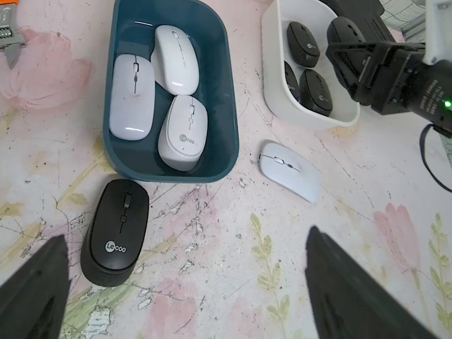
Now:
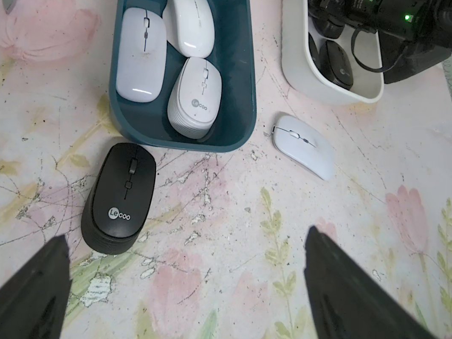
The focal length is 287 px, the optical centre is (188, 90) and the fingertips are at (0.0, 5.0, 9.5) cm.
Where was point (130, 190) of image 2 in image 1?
[125, 223]
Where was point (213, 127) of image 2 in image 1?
[201, 159]
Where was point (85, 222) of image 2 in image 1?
[84, 257]
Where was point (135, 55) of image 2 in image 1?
[126, 97]
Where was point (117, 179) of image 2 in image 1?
[113, 214]
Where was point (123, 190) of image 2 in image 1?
[118, 224]
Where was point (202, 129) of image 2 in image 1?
[191, 161]
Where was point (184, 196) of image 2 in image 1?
[177, 226]
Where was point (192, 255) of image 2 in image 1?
[186, 284]
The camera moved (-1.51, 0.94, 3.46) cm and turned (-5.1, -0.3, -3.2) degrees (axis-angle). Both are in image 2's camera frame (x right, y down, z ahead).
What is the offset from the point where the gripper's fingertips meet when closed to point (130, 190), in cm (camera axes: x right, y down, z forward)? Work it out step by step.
Match in image 1: (125, 223)
Lens distortion: small
With the camera's turn undone = (125, 223) rotated by (5.1, 0.3, 3.2) degrees = (122, 190)
Parallax in x = 122 − 130 = -8 px, too small to triangulate
Estimated depth ≈ 27.6 cm
Right of the camera ≈ -5.6 cm
Down from the camera ≈ 9.0 cm
Offset = (right, down, depth) − fingertips = (-5.6, 9.0, 27.6) − (0.0, 5.0, 9.5) = (-5.6, 4.0, 18.1) cm
Between the fingers? no
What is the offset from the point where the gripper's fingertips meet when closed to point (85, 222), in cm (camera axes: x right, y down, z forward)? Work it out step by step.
Match in image 1: (84, 257)
Lens distortion: small
With the camera's turn undone = (84, 257) rotated by (5.1, 0.3, 3.2) degrees = (82, 219)
Parallax in x = 82 − 85 = -3 px, too small to triangulate
Estimated depth ≈ 26.1 cm
Right of the camera ≈ -9.4 cm
Down from the camera ≈ 11.3 cm
Offset = (right, down, depth) − fingertips = (-9.4, 11.3, 26.1) − (0.0, 5.0, 9.5) = (-9.4, 6.3, 16.6) cm
Between the fingers? no
